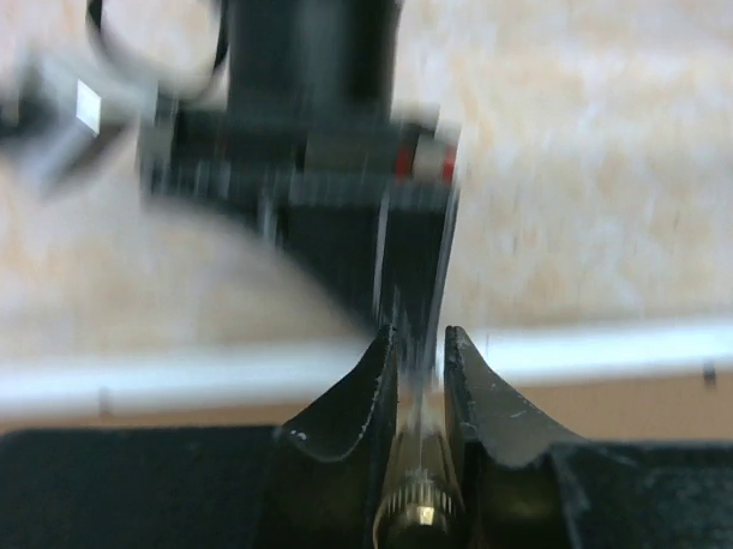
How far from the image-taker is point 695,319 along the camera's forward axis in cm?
22.8

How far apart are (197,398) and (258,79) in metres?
0.154

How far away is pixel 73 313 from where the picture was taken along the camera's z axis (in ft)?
0.933

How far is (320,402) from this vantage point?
3.75 inches

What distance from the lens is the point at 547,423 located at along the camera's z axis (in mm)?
82

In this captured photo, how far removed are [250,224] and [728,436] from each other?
21.3cm

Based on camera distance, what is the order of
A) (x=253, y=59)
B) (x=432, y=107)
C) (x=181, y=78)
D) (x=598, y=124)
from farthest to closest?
(x=181, y=78)
(x=432, y=107)
(x=598, y=124)
(x=253, y=59)

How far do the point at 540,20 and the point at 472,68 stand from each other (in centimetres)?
6.2

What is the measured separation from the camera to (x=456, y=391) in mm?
100

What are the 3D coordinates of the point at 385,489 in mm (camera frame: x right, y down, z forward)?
(3, 33, 80)

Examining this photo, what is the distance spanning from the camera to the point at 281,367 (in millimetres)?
252

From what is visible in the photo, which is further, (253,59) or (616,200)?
(616,200)

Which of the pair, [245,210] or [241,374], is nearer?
[245,210]

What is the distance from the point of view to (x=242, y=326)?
0.870 ft

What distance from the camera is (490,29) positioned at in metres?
0.329

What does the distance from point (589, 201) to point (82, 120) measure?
0.746 ft

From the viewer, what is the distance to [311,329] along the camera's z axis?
0.259 meters

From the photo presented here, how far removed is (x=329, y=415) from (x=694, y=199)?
0.252 meters

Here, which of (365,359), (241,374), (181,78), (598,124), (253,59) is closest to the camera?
(365,359)

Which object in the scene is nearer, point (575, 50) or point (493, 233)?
point (493, 233)

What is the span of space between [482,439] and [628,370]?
0.595ft

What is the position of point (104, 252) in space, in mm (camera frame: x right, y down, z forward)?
(-141, -12, 299)

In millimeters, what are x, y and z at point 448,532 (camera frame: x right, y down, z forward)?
(11, 36, 71)
